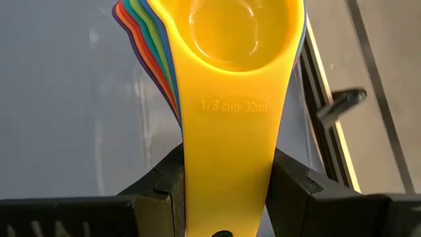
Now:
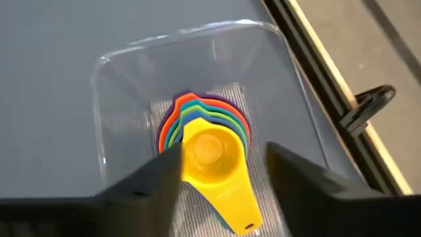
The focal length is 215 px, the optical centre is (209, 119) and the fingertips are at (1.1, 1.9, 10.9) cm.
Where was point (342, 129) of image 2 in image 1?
[317, 121]
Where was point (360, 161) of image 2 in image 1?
[325, 151]
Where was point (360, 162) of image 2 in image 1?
[324, 151]
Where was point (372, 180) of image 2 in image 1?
[331, 169]
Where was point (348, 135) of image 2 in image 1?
[321, 127]
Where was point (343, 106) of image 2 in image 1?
[321, 100]
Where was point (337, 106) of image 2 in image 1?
[316, 99]
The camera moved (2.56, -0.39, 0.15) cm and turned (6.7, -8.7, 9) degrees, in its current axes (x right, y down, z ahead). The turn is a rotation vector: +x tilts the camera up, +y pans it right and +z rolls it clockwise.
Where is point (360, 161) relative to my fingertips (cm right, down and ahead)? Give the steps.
In image 1: (325, 151)
Lens distortion: small
Corrected for the turn = (325, 151) rotated by (-6.7, 8.7, -9) degrees = (381, 158)
Parallax in x = 381 - 360 = 21 px
Pixels from centre = 381 - 209 = 172 px
Depth = (focal length * move right - pixels from centre * move ahead) / parallax = (215 * 2.56 - 172 * 0.15) / 21 = (550.4 - 25.8) / 21 = 524.6 / 21 = 25.0 cm
Right of the camera ~ 17.8 cm
Down from the camera ~ 5.0 cm
From the fingertips = (right, down, depth) - fingertips = (17.8, 5.0, 25.0) - (1.1, 1.9, 10.9) = (16.7, 3.1, 14.1) cm
Between the fingers? no
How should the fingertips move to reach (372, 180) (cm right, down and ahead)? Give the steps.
In image 1: (331, 169)
Lens distortion: small
Corrected for the turn = (331, 169) rotated by (-6.7, 8.7, -9) degrees = (393, 178)
Parallax in x = 393 - 372 = 21 px
Pixels from centre = 393 - 209 = 184 px
Depth = (focal length * move right - pixels from centre * move ahead) / parallax = (215 * 2.56 - 184 * 0.15) / 21 = (550.4 - 27.6) / 21 = 522.8 / 21 = 24.9 cm
Right of the camera ~ 19.2 cm
Down from the camera ~ 7.3 cm
From the fingertips = (right, down, depth) - fingertips = (19.2, 7.3, 24.9) - (1.1, 1.9, 10.9) = (18.1, 5.4, 14.0) cm
Between the fingers? no
